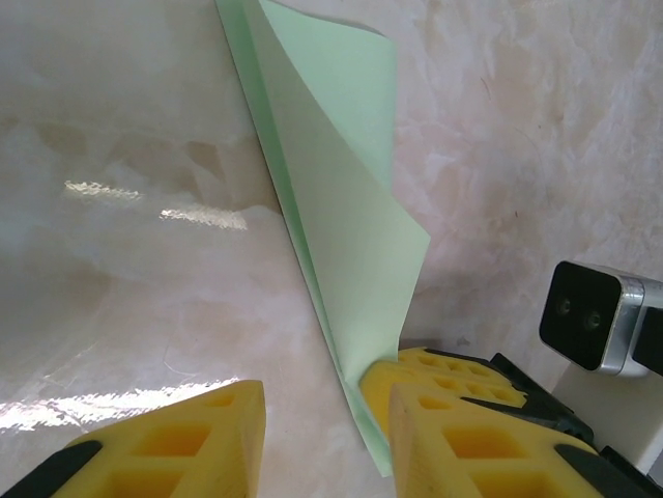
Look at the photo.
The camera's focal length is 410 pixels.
Input: What is the distance between the camera and the surface at (336, 233)? Round it.
Output: about 0.15 m
Input: What's the camera depth reading for the surface at (390, 87)? Round it.
Output: about 0.16 m
Input: Where along the depth axis is the surface at (416, 156), counting from the camera? Round it.
Output: about 0.18 m
Input: In this picture, how far from the camera is the surface at (610, 288)? Round it.
Output: about 0.16 m
Input: Judging from the image, how far is the surface at (336, 233) from the surface at (193, 237)? Round it.
Output: about 0.05 m
Input: I want to know how far the surface at (138, 70) is from the camera. Round it.
Output: about 0.11 m
